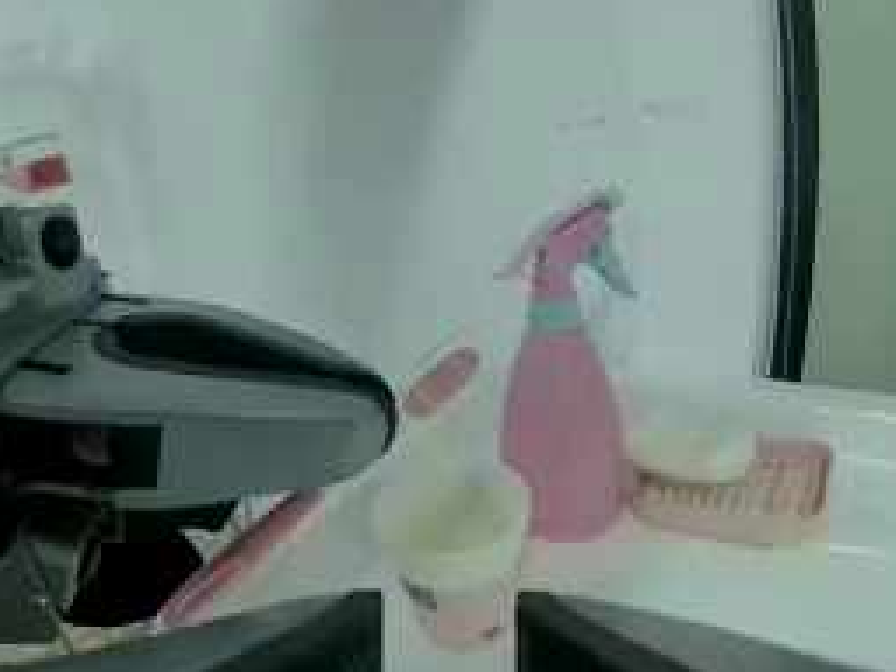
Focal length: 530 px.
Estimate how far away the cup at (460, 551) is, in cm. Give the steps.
Actual span ≈ 6.3 cm
Opposite edges: (402, 579), (528, 519)
Span in pixels = √((528 − 402)² + (579 − 519)²) = 140 px
Distance from the camera = focal length × actual span / span in pixels = 530 × 6.3 / 140 = 23.9 cm
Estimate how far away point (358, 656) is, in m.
0.09
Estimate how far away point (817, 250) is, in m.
0.41
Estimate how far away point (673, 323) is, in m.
0.39
